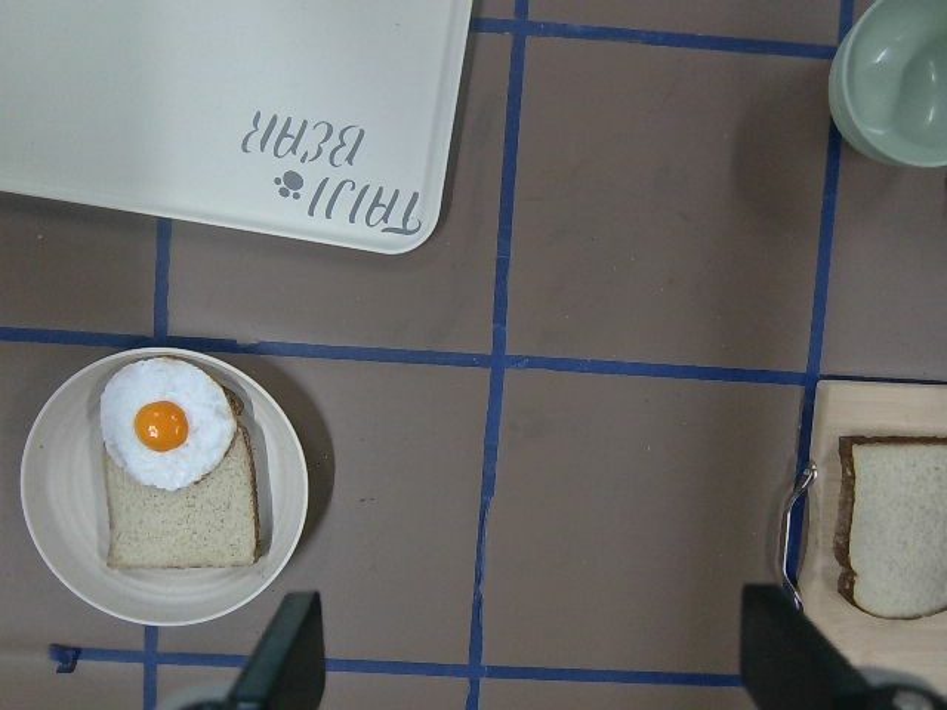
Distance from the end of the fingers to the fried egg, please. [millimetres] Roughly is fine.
approx. 386mm

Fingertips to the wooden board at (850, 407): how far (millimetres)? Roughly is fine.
approx. 438mm

